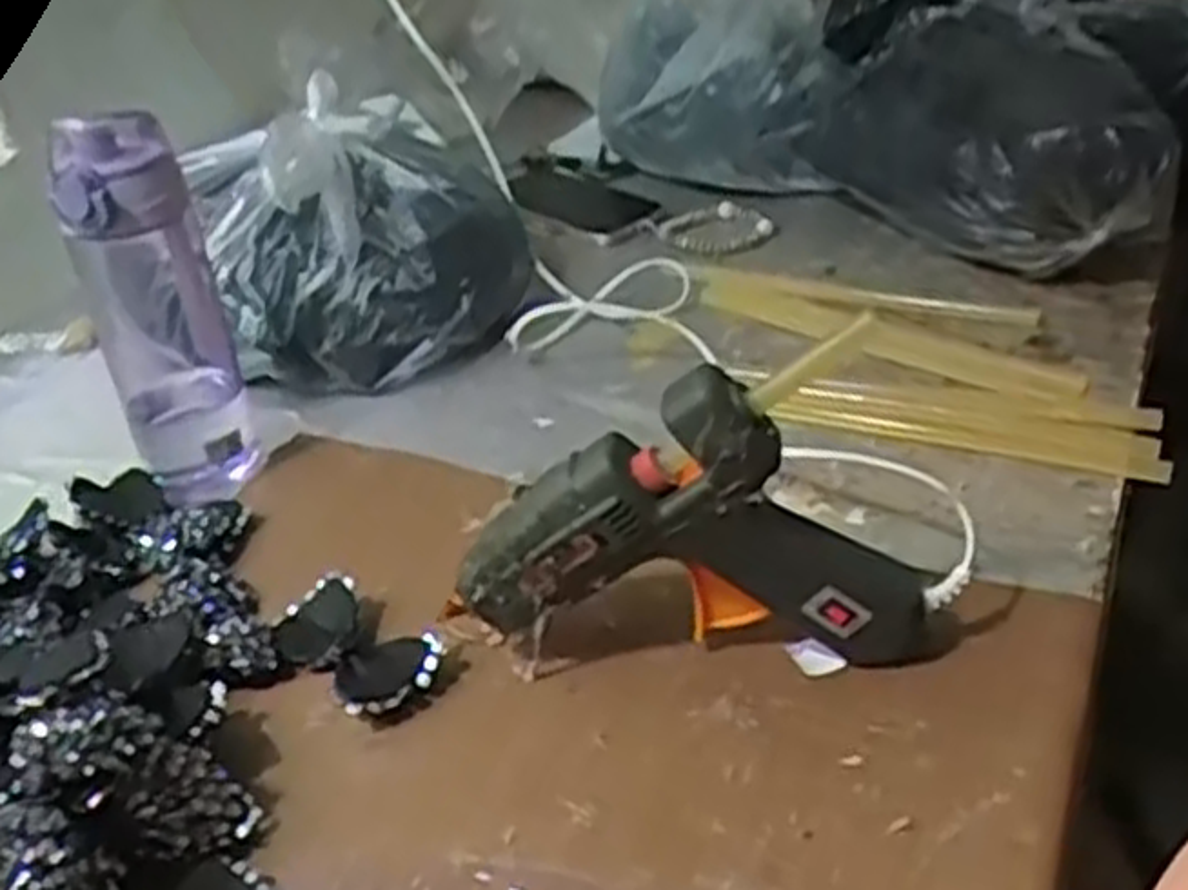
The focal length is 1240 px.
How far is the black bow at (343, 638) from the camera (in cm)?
58.8
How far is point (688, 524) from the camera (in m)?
0.514
